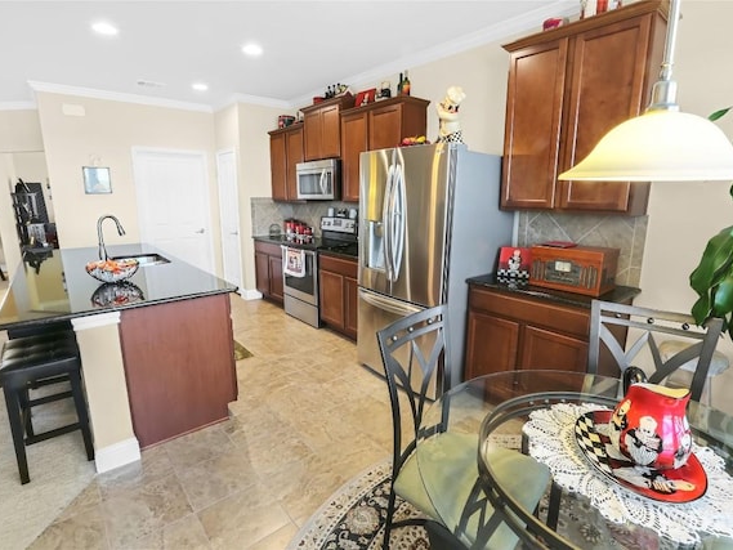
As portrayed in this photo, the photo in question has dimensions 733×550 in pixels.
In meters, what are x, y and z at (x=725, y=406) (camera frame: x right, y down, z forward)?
(2.02, 0.74, 2.10)

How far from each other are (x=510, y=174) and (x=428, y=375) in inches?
66.4

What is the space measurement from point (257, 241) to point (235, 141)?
4.51 feet

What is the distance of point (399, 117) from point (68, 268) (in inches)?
115

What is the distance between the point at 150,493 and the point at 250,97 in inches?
183

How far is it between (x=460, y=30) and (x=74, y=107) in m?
4.58

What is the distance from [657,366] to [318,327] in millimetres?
3231

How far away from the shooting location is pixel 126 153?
5085mm

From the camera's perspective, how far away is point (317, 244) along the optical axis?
462 centimetres

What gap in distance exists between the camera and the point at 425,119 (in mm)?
3554

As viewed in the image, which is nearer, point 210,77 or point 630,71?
point 630,71

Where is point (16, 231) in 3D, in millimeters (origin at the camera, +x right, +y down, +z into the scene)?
(-5473, -687, 6083)

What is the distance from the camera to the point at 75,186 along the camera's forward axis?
4801mm

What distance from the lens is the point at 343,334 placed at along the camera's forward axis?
4053mm

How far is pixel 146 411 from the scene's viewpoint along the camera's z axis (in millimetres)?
2228

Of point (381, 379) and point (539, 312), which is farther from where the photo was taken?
point (381, 379)

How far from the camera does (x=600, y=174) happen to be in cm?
89

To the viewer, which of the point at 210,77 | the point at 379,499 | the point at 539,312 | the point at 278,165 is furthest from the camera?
the point at 278,165

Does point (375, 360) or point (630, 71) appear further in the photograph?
point (375, 360)

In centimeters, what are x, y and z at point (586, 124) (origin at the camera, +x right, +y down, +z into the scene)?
(130, -89, 223)

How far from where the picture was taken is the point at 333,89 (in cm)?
439

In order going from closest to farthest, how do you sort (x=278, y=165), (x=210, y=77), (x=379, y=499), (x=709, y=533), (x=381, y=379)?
1. (x=709, y=533)
2. (x=379, y=499)
3. (x=381, y=379)
4. (x=210, y=77)
5. (x=278, y=165)

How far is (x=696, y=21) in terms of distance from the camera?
2038mm
